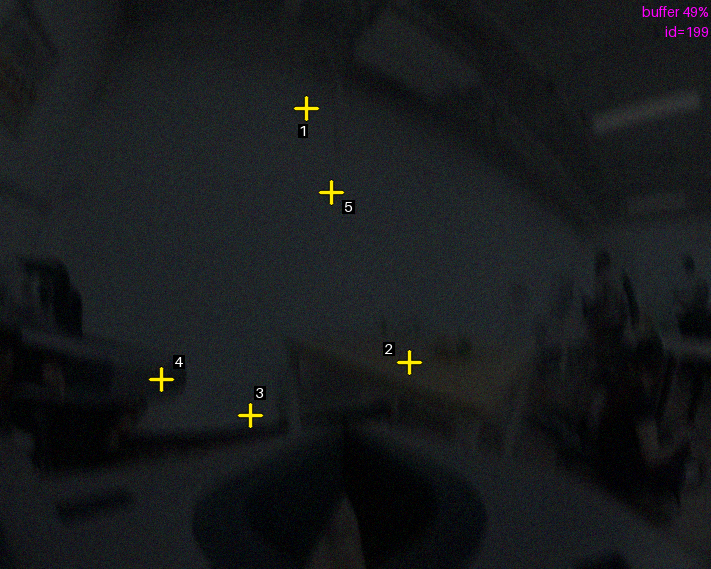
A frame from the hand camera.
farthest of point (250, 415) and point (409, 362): point (250, 415)
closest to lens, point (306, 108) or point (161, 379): point (161, 379)
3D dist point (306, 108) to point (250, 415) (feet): 7.4
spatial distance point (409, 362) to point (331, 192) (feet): 4.4
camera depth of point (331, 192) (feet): 5.6
